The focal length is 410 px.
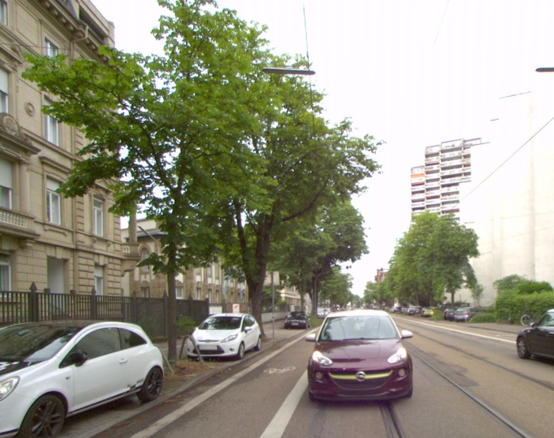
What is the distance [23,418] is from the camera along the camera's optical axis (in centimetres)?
492

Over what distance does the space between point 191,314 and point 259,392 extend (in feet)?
49.2

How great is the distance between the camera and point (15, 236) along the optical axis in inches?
789

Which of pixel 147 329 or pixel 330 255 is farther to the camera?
pixel 330 255

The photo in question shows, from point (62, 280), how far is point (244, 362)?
14.2 metres

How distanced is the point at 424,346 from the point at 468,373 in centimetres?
630

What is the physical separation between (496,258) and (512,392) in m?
48.6

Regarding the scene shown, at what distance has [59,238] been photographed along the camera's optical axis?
2322 centimetres

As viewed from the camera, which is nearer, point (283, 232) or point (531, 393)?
point (531, 393)

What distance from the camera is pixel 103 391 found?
626 cm

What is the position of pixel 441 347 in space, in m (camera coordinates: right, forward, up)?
(5.95, 13.38, -4.53)

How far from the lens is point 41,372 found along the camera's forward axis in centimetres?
551

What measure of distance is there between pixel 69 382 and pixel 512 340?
16.3 m

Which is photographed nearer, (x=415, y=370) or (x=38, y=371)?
(x=38, y=371)

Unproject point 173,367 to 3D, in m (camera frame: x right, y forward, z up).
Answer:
(-2.43, 10.19, -3.63)

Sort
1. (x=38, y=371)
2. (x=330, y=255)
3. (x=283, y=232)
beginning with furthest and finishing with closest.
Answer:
1. (x=330, y=255)
2. (x=283, y=232)
3. (x=38, y=371)

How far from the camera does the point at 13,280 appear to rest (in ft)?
66.1

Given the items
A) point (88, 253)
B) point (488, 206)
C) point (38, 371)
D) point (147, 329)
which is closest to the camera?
point (38, 371)

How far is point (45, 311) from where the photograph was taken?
12.8 m

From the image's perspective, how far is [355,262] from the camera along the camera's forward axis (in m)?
44.9

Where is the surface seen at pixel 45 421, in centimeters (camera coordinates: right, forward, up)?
(-272, 522, -246)

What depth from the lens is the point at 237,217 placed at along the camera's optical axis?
19.3 meters

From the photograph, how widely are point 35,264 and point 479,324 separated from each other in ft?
89.3
